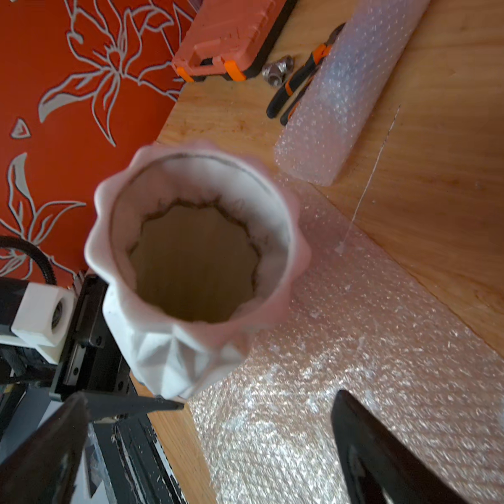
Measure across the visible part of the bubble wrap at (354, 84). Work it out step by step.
True span ≈ 7.5 cm
Endpoints: (320, 66), (378, 97)
Apparent span = √((378 − 320)² + (97 − 66)²) = 66 px
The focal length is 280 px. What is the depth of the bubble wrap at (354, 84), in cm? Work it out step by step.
Depth = focal length × true span / apparent span = 280 × 7.5 / 66 = 31.8 cm
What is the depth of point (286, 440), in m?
0.296
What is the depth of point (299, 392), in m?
0.304
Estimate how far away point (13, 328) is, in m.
0.221
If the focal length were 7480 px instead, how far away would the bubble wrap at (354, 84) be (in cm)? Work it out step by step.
Depth = focal length × true span / apparent span = 7480 × 7.5 / 66 = 850.0 cm
